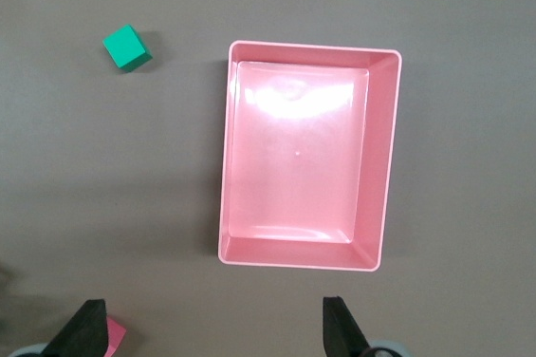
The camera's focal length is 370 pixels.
In comparison with the green cube at column 124, row 45, is the pink tray at column 311, row 110 positioned left or right in the photo?
Right.
In the picture, does the path from the pink tray at column 311, row 110 to the green cube at column 124, row 45 go down or up?
Up.
Do you think the green cube at column 124, row 45 is narrow enough for the gripper fingers if they open to 20 mm?
No.
